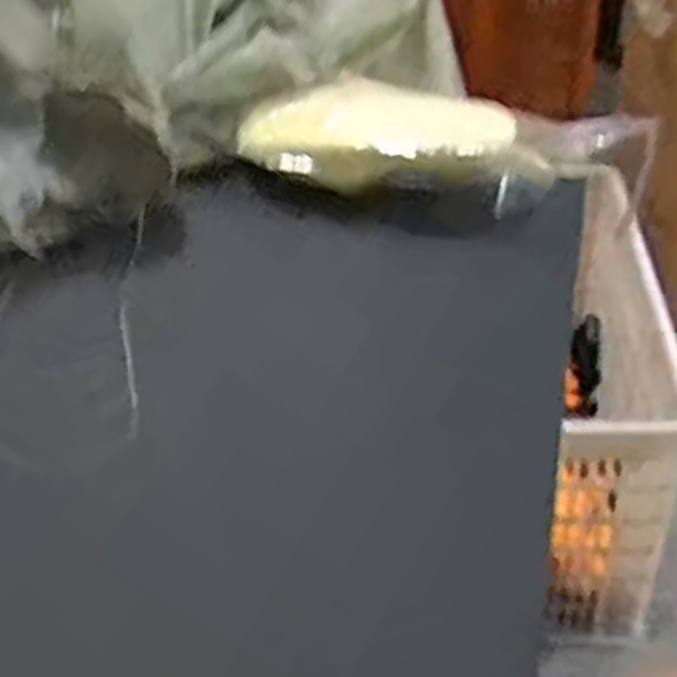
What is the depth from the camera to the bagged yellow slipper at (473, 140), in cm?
90.5
